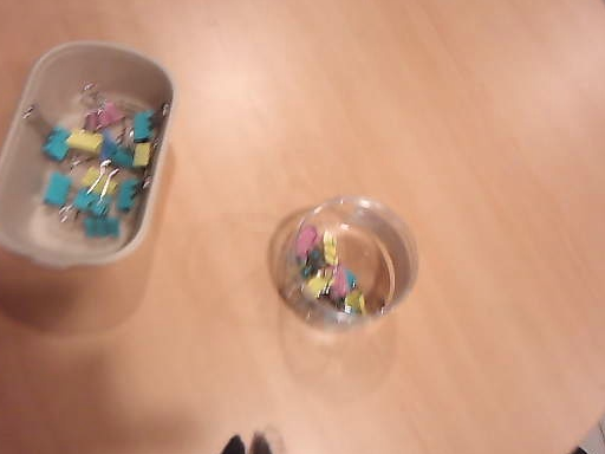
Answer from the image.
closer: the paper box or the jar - The paper box
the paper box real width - 0.115 m
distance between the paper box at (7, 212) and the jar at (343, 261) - 0.268 m
